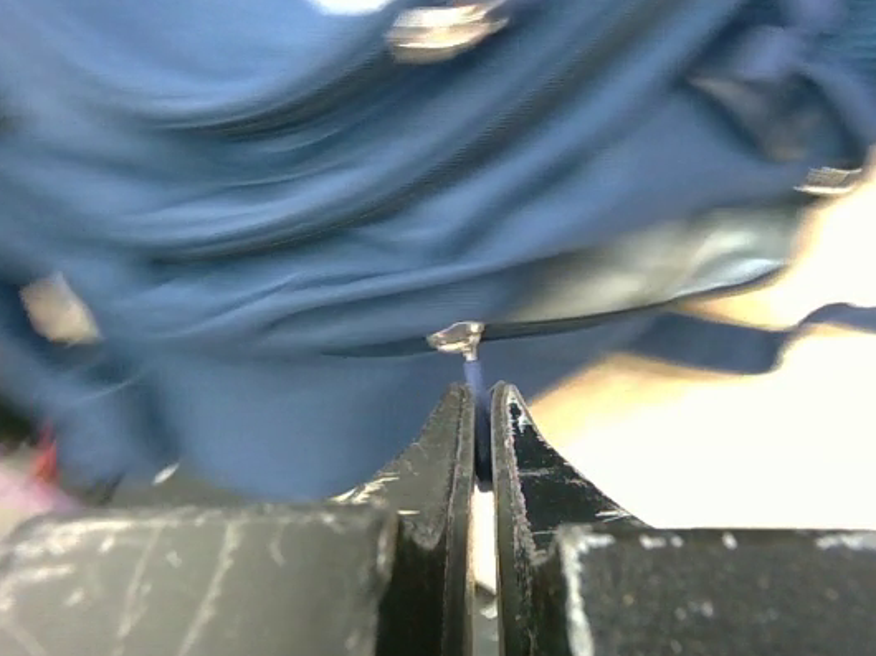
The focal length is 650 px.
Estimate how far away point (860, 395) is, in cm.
26.3
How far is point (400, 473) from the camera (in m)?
0.092
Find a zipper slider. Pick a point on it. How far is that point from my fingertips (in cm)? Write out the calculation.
Where the fingertips would meet: at (486, 399), depth ≈ 14.9 cm
Zipper slider: at (425, 33), depth ≈ 13.8 cm
Forward = object depth - fingertip depth = 13.8 - 14.9 = -1.1 cm
Right of the fingertips ≈ -1.3 cm
Down from the fingertips ≈ -7.9 cm
Total distance = √(forward² + right² + down²) = √((-1.1)² + (-1.3)² + (-7.9)²) = 8.1 cm
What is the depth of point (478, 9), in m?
0.140
